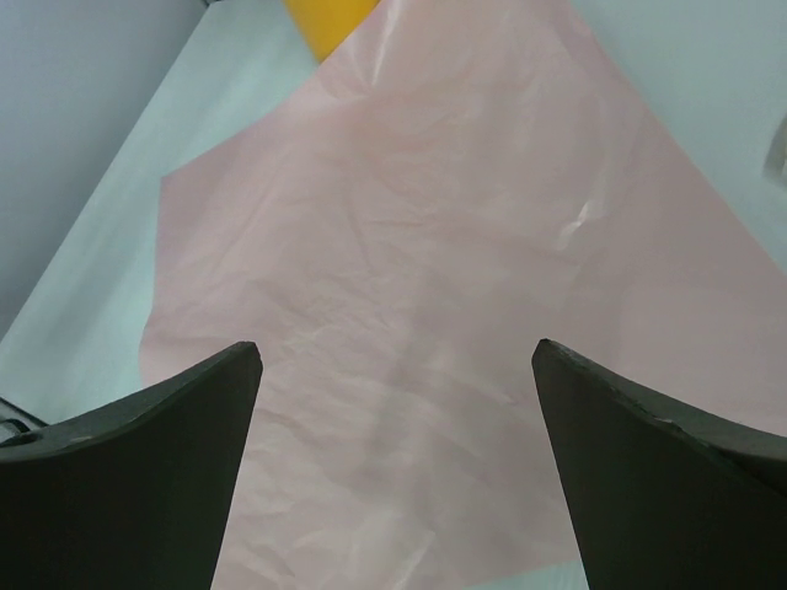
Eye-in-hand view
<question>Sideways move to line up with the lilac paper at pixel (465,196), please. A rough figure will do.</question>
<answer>Right 0.06m</answer>
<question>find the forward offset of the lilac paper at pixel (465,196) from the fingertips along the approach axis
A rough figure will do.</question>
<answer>~0.26m</answer>
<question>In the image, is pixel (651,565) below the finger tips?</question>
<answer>Yes</answer>
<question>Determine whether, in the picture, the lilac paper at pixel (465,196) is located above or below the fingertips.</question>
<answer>Above</answer>
